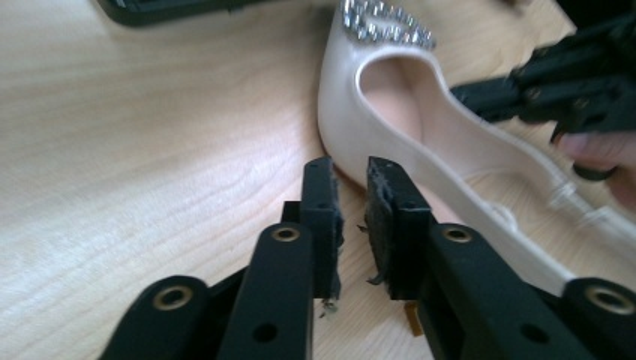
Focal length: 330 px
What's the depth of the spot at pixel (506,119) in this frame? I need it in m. 0.197
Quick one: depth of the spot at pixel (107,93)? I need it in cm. 15.4
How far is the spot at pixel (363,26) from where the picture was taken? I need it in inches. 7.1
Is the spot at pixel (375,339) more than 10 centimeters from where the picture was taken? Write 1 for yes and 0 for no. 1
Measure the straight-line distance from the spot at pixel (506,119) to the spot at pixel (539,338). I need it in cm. 17.9
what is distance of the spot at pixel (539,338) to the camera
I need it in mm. 49
